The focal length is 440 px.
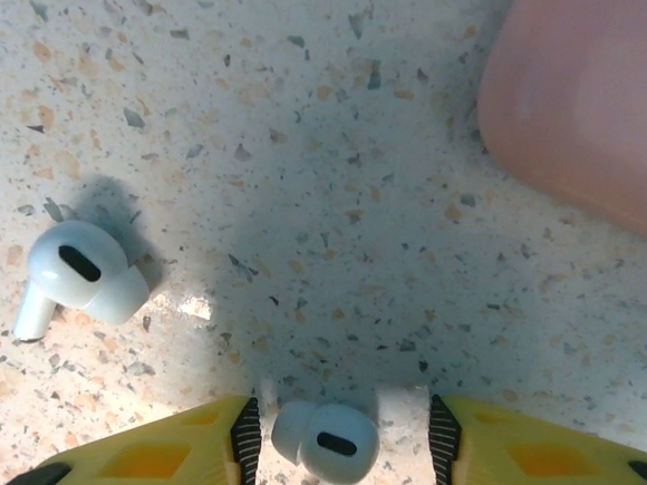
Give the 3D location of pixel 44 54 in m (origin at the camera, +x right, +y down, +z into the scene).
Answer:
(-0.051, -0.034, 0.081)

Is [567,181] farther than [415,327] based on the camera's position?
No

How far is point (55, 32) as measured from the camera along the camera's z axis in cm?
8.0

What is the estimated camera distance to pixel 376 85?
0.076 meters

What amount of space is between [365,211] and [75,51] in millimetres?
60

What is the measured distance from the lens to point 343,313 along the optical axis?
0.088 m

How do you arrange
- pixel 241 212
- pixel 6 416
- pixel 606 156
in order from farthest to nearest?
pixel 6 416 → pixel 241 212 → pixel 606 156

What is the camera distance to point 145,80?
0.080m

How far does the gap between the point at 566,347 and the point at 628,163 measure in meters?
0.041

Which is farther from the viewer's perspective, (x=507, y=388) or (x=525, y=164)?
(x=507, y=388)

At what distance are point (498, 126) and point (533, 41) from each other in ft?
0.049

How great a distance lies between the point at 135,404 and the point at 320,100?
0.261 feet

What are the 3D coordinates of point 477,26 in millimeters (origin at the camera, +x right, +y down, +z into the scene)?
(25, -35, 71)

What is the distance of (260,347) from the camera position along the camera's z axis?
93 mm

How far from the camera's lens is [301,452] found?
84mm

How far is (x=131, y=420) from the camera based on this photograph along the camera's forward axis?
4.04 inches

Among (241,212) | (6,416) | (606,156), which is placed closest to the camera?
(606,156)

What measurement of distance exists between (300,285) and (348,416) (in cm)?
2.7

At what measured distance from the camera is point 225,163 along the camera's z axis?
0.083m

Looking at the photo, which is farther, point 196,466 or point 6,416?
point 6,416

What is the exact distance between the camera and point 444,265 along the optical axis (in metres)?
0.083

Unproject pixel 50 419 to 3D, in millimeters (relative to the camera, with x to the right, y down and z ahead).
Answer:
(-66, 43, 106)
